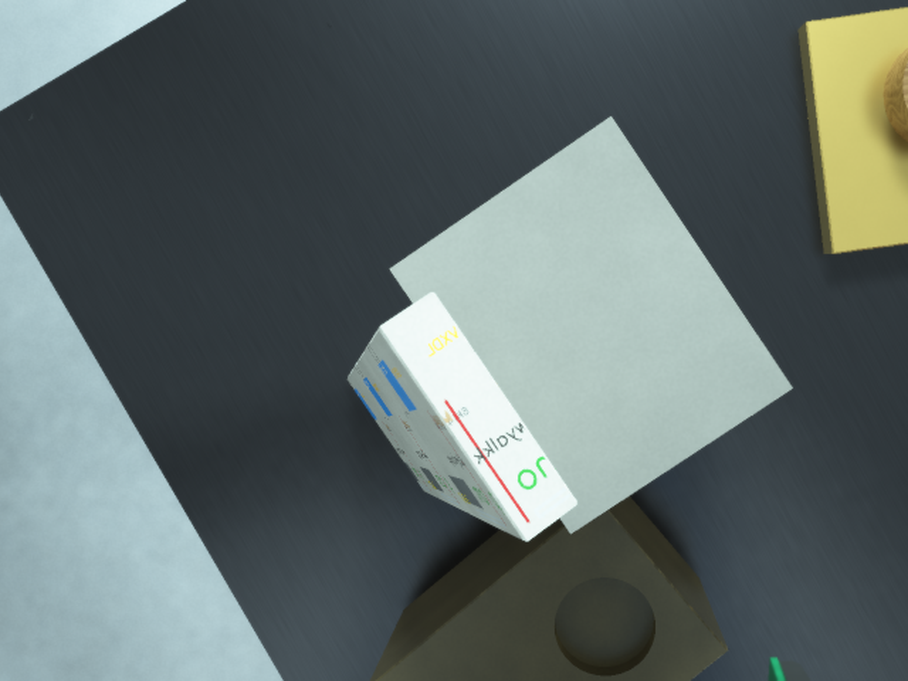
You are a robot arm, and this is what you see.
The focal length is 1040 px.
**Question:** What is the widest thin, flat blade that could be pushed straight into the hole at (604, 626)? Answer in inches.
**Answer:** 1.1

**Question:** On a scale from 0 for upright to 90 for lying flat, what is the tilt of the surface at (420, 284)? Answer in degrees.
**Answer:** 90

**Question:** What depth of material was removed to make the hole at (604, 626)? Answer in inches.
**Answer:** 0.3

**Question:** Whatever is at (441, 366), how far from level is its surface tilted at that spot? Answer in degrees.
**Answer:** 17

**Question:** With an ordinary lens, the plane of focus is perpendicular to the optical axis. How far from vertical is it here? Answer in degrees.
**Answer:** 82

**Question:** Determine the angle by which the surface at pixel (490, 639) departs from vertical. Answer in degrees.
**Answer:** 90

